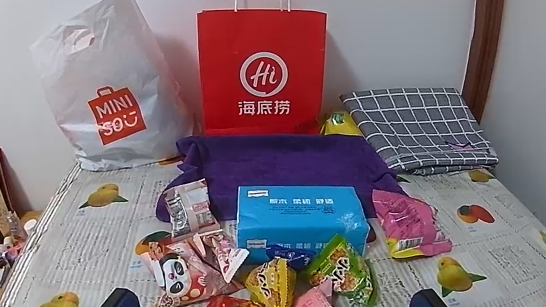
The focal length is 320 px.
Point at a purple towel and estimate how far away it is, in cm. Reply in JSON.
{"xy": [229, 163], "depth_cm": 58.1}
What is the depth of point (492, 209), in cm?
49.1
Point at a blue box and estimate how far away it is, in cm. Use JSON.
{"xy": [296, 217], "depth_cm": 37.1}
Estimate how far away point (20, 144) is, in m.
0.62
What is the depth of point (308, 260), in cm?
35.1
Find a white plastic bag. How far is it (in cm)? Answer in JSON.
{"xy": [110, 87], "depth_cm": 46.6}
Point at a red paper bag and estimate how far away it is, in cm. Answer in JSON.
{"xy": [261, 61], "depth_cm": 53.0}
